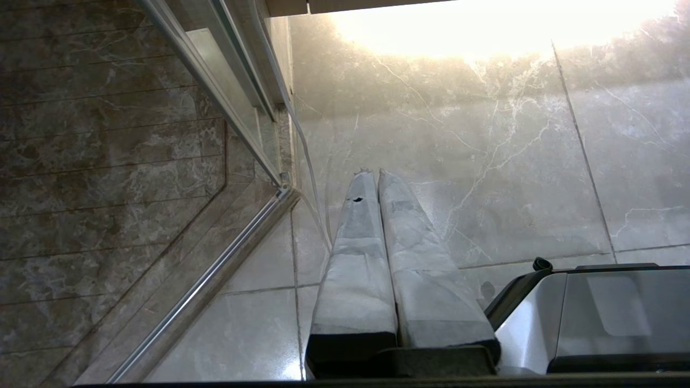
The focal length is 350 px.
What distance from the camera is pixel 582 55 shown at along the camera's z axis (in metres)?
0.714

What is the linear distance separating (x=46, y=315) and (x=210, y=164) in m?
0.369

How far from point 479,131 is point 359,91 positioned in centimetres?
24.9

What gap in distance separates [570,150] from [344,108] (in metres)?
0.443

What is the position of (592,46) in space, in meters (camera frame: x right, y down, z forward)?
(0.513, -0.319, 0.719)

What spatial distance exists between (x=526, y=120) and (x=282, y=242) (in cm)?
52.5

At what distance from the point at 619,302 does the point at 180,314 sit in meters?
0.601

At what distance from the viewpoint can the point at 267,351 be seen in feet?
1.912

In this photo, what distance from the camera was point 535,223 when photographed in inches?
24.97

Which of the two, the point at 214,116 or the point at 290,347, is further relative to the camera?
the point at 214,116

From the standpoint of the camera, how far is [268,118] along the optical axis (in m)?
0.623

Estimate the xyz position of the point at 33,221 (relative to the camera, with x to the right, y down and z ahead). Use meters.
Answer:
(-0.559, 0.039, 0.627)

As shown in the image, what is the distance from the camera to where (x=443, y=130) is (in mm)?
682

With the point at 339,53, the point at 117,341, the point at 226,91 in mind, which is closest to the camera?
the point at 226,91

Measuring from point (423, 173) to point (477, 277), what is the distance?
0.210m

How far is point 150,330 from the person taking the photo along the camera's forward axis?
563 millimetres

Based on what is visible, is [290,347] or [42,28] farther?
[42,28]

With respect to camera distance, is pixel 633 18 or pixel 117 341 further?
pixel 633 18

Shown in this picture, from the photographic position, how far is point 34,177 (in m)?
0.649

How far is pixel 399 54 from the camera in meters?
0.725

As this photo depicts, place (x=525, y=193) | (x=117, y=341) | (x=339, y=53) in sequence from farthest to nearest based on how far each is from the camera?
(x=339, y=53) → (x=525, y=193) → (x=117, y=341)

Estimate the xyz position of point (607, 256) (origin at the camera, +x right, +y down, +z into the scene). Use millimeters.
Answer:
(427, 93, 564)

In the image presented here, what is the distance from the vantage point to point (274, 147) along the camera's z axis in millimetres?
642
